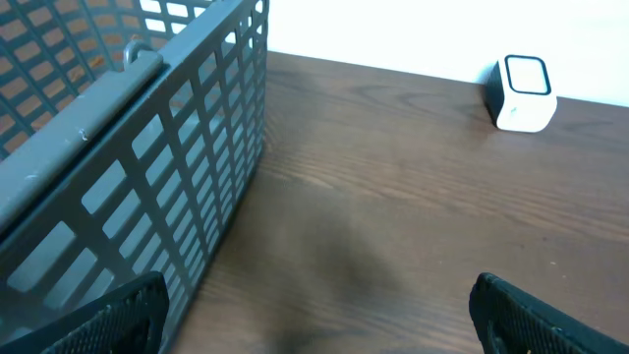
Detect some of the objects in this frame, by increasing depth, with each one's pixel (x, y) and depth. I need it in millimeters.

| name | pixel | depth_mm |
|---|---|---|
| gray plastic basket | [131, 131] | 138 |
| white cube device | [520, 96] | 520 |

